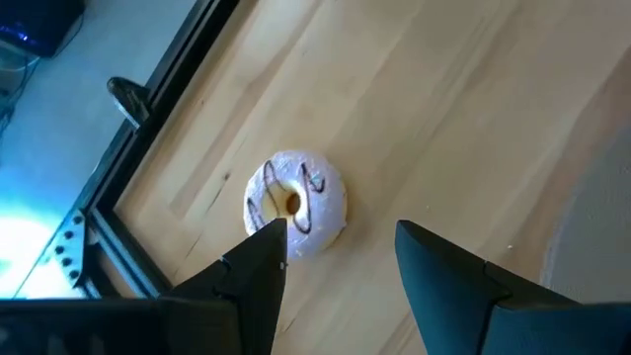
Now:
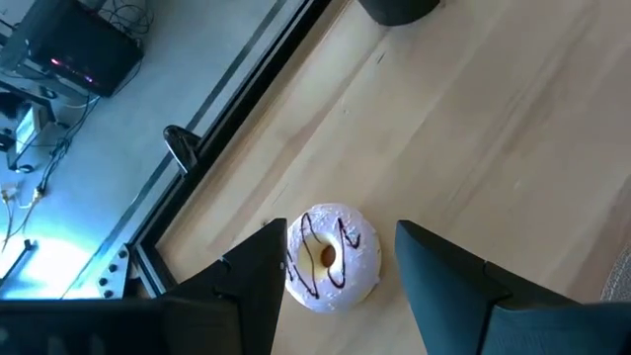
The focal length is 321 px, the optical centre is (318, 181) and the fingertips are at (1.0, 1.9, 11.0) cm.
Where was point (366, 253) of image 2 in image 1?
[331, 196]
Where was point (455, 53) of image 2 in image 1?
out of view
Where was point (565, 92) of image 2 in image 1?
[530, 20]
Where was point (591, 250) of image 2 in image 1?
[545, 186]
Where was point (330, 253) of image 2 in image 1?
[295, 201]
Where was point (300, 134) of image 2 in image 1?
[259, 80]
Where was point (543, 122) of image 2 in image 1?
[508, 52]
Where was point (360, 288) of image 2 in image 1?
[327, 232]
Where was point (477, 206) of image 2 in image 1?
[440, 143]
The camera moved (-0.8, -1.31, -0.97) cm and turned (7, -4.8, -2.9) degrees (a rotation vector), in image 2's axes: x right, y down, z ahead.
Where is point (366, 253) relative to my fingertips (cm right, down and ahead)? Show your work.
In image 1: (331, 196)
Lens distortion: small
With the camera's turn undone = (331, 196) rotated by (-7, 4.8, 2.9) degrees = (357, 237)
Disparity in y = 237 - 253 = -16 px
Pixels from centre = 237 - 181 = 56 px
Depth = (focal length * move down - pixels from centre * move ahead) / disparity = (321 * (-1.31) - 56 * (-0.97)) / (-16) = (-420.51 - (-54.32)) / (-16) = -366.19 / (-16) = 22.9 cm
Right of the camera = (x - centre x) * depth / focal length = (366 - 318) * 22.9 / 321 = 3.4 cm
Down from the camera = (y - centre y) * depth / focal length = (253 - 181) * 22.9 / 321 = 5.1 cm
From the fingertips = (right, down, depth) - fingertips = (3.4, 5.1, 22.9) - (1.0, 1.9, 11.0) = (2.4, 3.2, 11.9) cm
Would closing now pinch that exact spot? no
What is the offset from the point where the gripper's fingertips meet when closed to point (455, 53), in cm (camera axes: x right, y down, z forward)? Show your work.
In image 1: out of view, so can't triangulate
Estimated depth ~ 28.1 cm
Right of the camera ~ 12.2 cm
Down from the camera ~ -11.2 cm
From the fingertips = (right, down, depth) - fingertips = (12.2, -11.2, 28.1) - (1.0, 1.9, 11.0) = (11.2, -13.1, 17.1) cm
Would closing now pinch that exact spot? no
